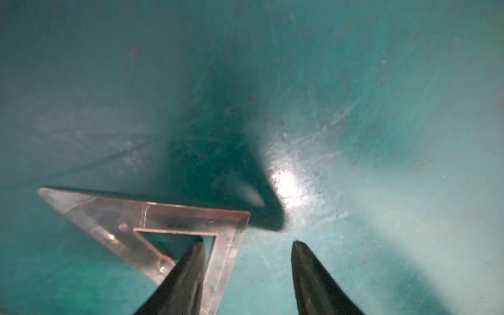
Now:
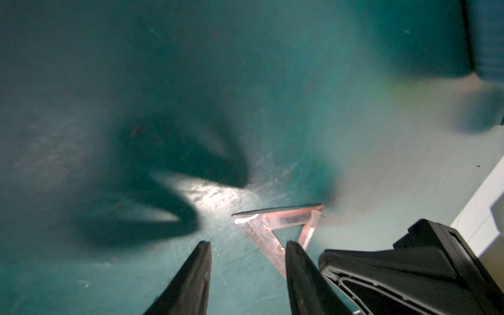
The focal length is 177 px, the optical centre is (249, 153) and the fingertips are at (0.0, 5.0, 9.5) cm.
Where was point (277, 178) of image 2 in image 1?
[326, 126]
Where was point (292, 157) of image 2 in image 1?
[346, 94]
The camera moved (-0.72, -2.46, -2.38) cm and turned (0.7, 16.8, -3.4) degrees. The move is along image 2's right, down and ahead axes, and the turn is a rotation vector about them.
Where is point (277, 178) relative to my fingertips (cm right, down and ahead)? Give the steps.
In image 1: (326, 126)
Lens distortion: small
Without the rotation = (326, 126) rotated by (-0.7, -16.8, 3.4) degrees = (271, 133)
Disparity in y = 133 - 178 = -45 px
Pixels from centre = 133 - 153 = -20 px
Depth = (focal length * move down - pixels from centre * move ahead) / disparity = (177 * (-2.46) - (-20) * (-2.38)) / (-45) = (-435.42 - 47.6) / (-45) = -483.02 / (-45) = 10.7 cm
Right of the camera = (x - centre x) * depth / focal length = (277 - 249) * 10.7 / 177 = 1.7 cm
Down from the camera = (y - centre y) * depth / focal length = (178 - 153) * 10.7 / 177 = 1.5 cm
From the fingertips = (right, down, depth) - fingertips = (1.7, 1.5, 10.7) - (0.0, 5.0, 9.5) = (1.7, -3.5, 1.2) cm
Between the fingers? no
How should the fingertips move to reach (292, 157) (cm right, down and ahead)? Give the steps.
In image 1: (346, 94)
Lens distortion: small
Without the rotation = (346, 94) rotated by (-0.7, -16.8, 3.4) degrees = (289, 106)
Disparity in y = 106 - 157 = -51 px
Pixels from centre = 106 - 153 = -47 px
Depth = (focal length * move down - pixels from centre * move ahead) / disparity = (177 * (-2.46) - (-47) * (-2.38)) / (-51) = (-435.42 - 111.86) / (-51) = -547.28 / (-51) = 10.7 cm
Right of the camera = (x - centre x) * depth / focal length = (292 - 249) * 10.7 / 177 = 2.6 cm
Down from the camera = (y - centre y) * depth / focal length = (157 - 153) * 10.7 / 177 = 0.2 cm
From the fingertips = (right, down, depth) - fingertips = (2.6, 0.2, 10.7) - (0.0, 5.0, 9.5) = (2.6, -4.8, 1.2) cm
Between the fingers? no
